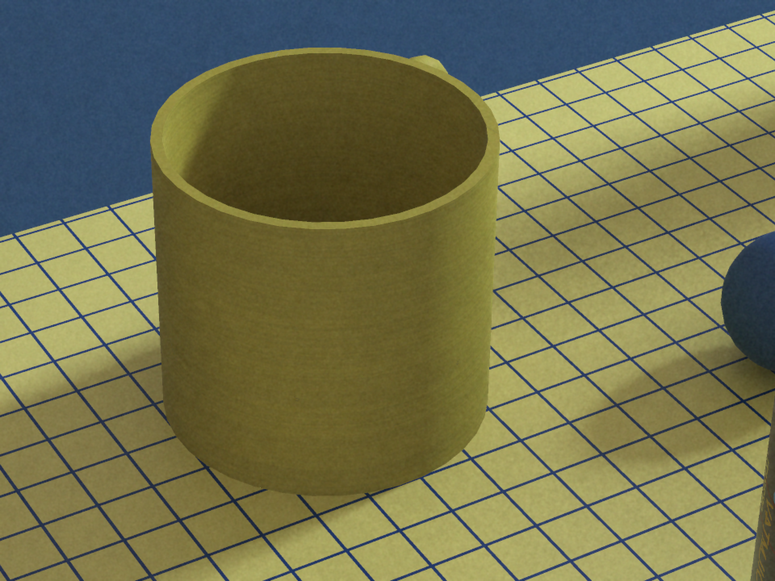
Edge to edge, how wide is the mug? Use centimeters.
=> 8.6 cm
